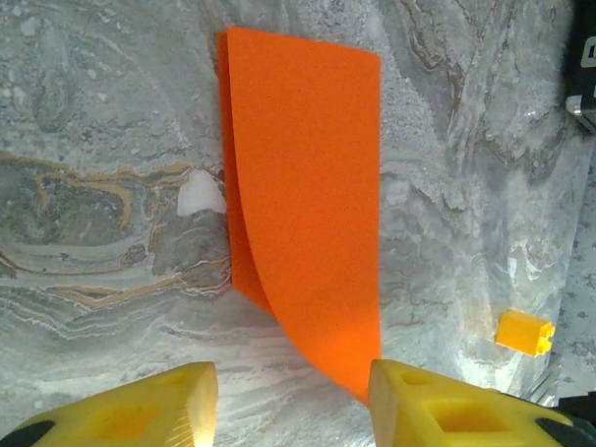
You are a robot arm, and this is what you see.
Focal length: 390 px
Please report the distance between the fingertips and the orange paper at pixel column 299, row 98.
=> 5 inches
